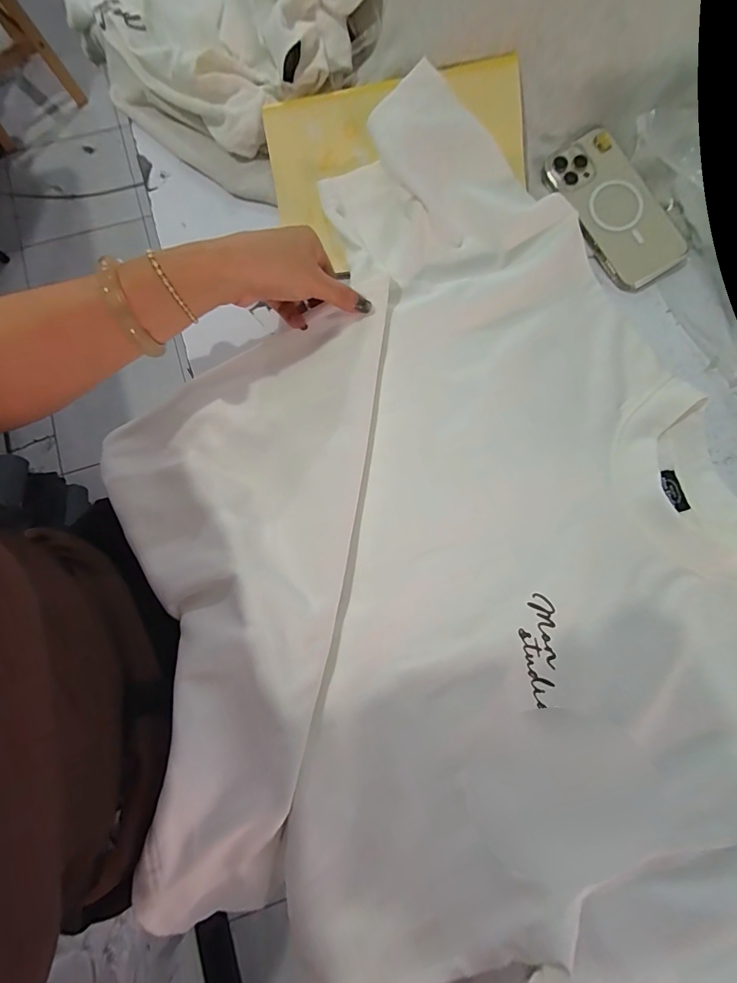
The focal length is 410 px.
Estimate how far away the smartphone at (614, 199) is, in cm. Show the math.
Opposite edges: (570, 143), (659, 278)
True size across the line of sight ≈ 16.3 cm
Size in the image = √((659 − 570)² + (278 − 143)²) = 162 px
Depth = focal length × true size / size in the image = 410 × 16.3 / 162 = 41.3 cm
